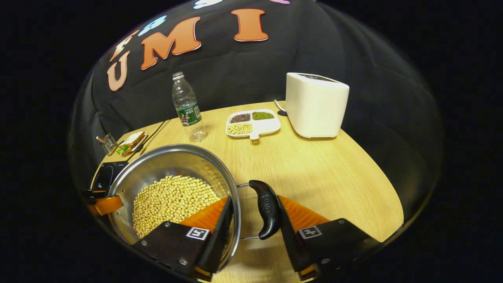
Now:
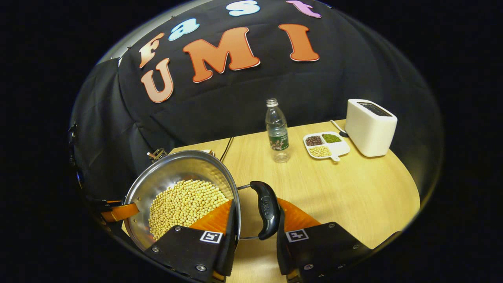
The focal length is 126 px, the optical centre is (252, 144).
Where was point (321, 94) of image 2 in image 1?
[265, 73]
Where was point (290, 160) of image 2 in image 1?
[206, 139]
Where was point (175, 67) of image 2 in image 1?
[132, 58]
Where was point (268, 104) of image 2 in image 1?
[174, 77]
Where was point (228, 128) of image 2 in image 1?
[168, 112]
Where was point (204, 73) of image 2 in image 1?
[150, 60]
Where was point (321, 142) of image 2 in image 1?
[248, 119]
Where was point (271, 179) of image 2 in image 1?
hidden
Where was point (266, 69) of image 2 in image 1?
[207, 51]
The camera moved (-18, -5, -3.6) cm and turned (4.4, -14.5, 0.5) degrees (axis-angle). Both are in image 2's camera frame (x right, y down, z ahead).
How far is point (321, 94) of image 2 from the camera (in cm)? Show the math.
Same point in image 1: (265, 73)
Lens distortion: too large to triangulate
Depth by eye ~ 57.3 cm
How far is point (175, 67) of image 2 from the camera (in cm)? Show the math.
Same point in image 1: (132, 58)
Lens distortion: too large to triangulate
Depth by eye ~ 48.6 cm
